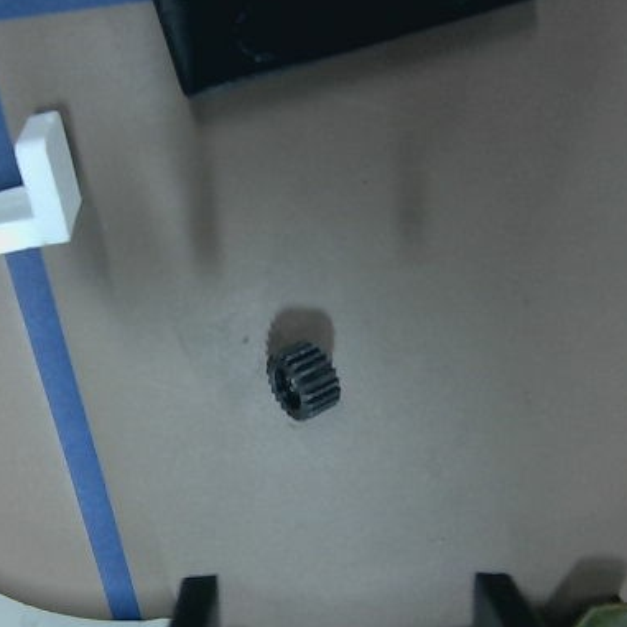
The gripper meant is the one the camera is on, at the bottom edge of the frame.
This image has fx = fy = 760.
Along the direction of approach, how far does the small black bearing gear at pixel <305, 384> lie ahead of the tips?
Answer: Estimated 6.2 centimetres.
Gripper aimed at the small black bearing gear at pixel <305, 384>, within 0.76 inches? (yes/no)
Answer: no
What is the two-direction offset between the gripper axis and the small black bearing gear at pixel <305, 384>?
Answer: It's 0.7 centimetres to the left and 3.9 centimetres up.
